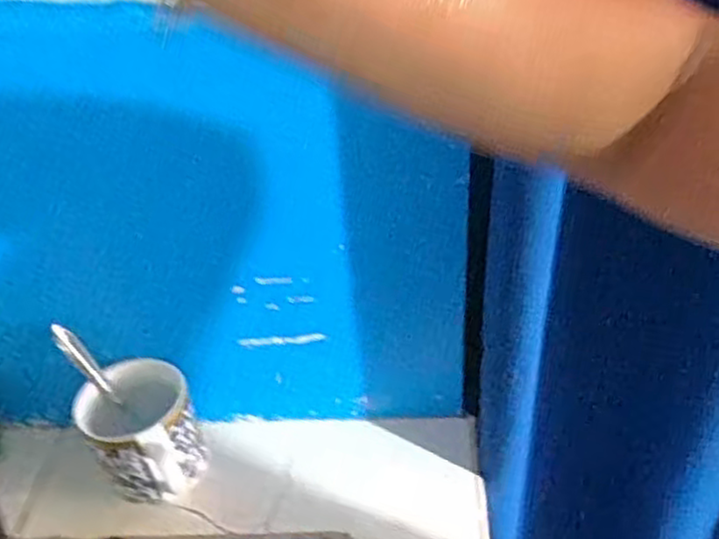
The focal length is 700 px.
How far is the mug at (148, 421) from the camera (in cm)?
62.0
